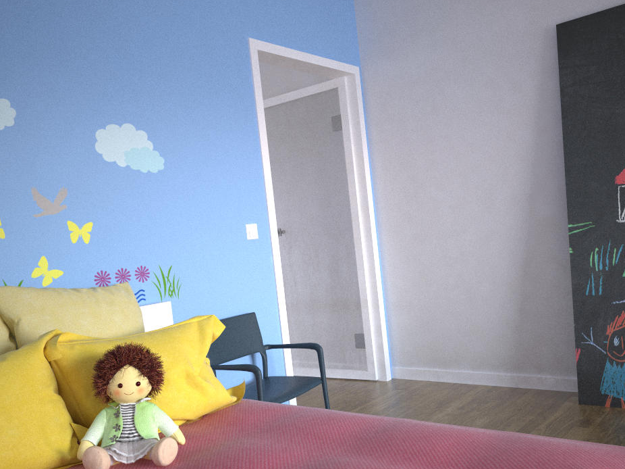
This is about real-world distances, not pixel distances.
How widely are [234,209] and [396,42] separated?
66.0 inches

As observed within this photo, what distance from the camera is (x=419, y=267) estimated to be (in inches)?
154

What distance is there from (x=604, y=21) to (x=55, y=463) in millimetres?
3161

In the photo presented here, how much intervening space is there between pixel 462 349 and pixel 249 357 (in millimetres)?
1448

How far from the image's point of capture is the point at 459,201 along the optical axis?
12.2ft

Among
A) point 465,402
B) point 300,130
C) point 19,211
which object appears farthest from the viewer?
point 300,130

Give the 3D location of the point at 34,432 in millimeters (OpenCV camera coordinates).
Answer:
(-717, 510, 1516)

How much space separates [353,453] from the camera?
149 centimetres

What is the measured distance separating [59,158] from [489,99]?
240 centimetres

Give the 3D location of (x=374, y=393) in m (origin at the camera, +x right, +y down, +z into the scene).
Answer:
(0.40, 1.01, 3.74)

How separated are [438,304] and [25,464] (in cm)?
282

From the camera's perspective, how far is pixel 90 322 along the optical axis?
2028 millimetres

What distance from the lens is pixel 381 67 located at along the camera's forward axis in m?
4.01

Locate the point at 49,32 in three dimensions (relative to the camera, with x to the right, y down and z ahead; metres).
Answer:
(-1.04, -0.80, 2.42)

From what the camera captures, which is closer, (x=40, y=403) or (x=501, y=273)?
(x=40, y=403)

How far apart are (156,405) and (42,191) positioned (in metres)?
1.05

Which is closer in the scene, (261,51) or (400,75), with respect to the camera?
(261,51)

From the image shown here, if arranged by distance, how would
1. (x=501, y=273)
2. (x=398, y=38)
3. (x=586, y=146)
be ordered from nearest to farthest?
1. (x=586, y=146)
2. (x=501, y=273)
3. (x=398, y=38)

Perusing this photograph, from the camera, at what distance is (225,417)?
191cm

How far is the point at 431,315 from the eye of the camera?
3875mm

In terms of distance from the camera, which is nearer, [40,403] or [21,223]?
[40,403]

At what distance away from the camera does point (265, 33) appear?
11.2ft

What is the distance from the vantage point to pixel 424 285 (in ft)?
12.8
